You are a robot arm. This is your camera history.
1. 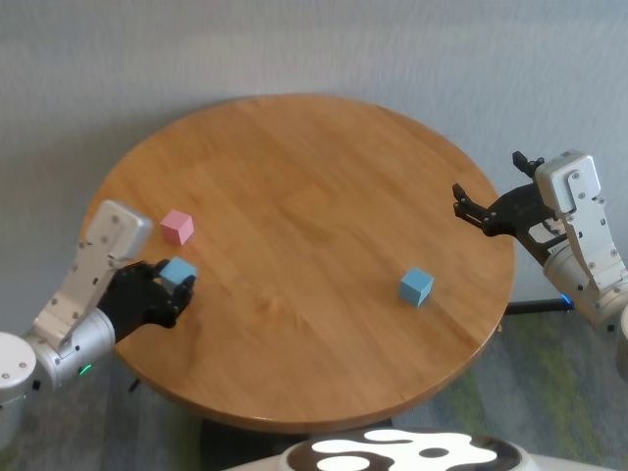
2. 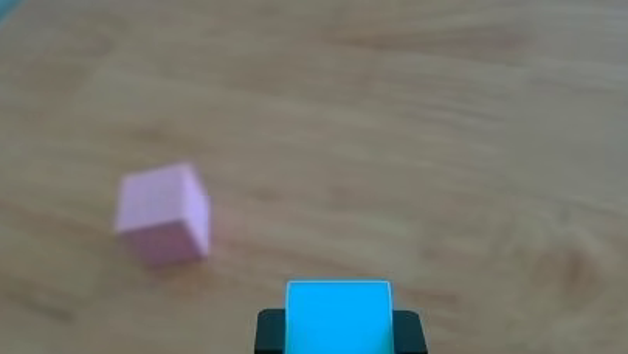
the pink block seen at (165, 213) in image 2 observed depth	10in
